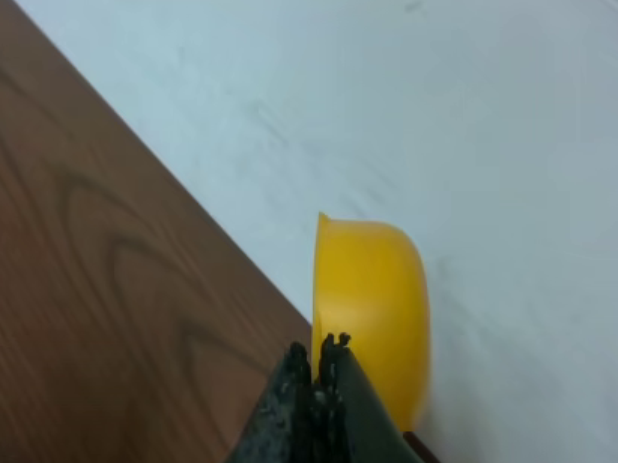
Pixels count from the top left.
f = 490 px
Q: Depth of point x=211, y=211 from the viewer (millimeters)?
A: ~518 mm
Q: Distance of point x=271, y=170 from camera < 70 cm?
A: yes
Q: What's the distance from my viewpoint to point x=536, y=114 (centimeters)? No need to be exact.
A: ~28 cm
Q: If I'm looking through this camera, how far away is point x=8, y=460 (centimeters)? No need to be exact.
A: ~32 cm
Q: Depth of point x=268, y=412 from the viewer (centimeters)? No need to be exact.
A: ~7 cm
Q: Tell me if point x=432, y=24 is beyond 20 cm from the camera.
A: yes
